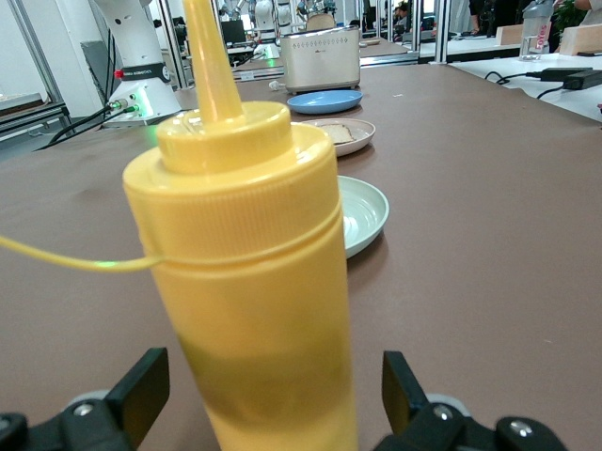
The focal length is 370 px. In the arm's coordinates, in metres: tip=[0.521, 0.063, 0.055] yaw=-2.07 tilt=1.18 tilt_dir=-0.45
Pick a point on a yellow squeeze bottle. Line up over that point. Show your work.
Yellow squeeze bottle: at (254, 282)
Going straight down, the gripper lands at: (297, 439)
Gap right in the image ~ 0.008 m (as if seen from straight overhead; perspective puts the point's pixel left of the landing spot)
Gap up in the image ~ -0.041 m (as if seen from straight overhead; perspective puts the point's pixel above the landing spot)
Image right, in the arm's axes = (cos(yaw), sin(yaw)) = (cos(-2.07), sin(-2.07)) = (-0.479, -0.878)
Image up, in the arm's axes = (-sin(yaw), cos(yaw)) = (0.878, -0.479)
Move = gap right * image right + gap up * image up = 0.008 * (-0.479, -0.878) + (-0.041) * (0.878, -0.479) = (-0.040, 0.013) m
New position = tip + move = (0.521, 0.063) + (-0.040, 0.013) = (0.481, 0.076) m
Length of the move = sqrt((-0.040)**2 + 0.013**2) = 0.042 m
Lined up before the move (within 0.02 m)? 0.042 >= 0.02, so no
